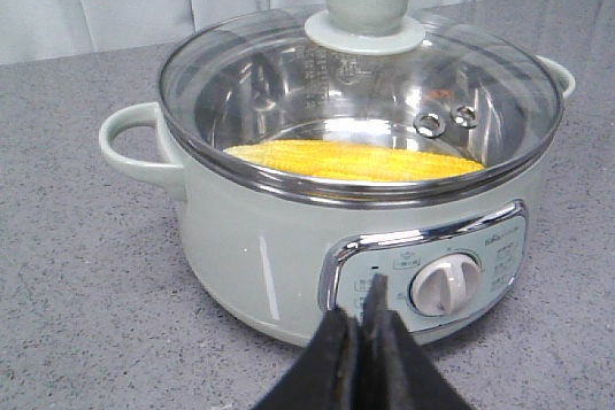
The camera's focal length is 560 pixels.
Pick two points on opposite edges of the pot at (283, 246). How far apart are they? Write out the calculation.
Actual size ≈ 23.9 cm
Edge pixels: (163, 65), (522, 259)
Size in the image = √((522 − 163)² + (259 − 65)²) = 408 px
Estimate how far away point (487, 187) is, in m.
0.278
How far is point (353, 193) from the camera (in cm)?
25.7
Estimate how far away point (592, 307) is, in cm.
39.1
